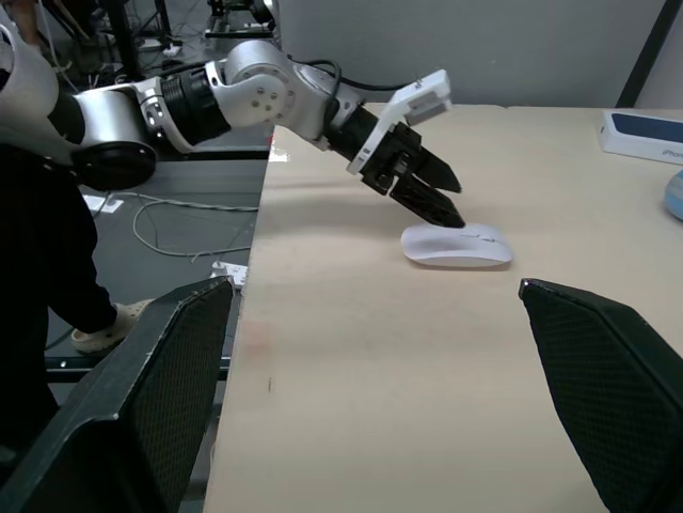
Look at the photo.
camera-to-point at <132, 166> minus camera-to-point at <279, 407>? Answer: 2.9 inches.
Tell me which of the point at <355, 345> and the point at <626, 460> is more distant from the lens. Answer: The point at <355, 345>.
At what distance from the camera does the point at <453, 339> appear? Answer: 12.8 inches.
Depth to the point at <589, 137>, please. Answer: 24.5 inches.
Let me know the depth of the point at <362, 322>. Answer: 13.2 inches.
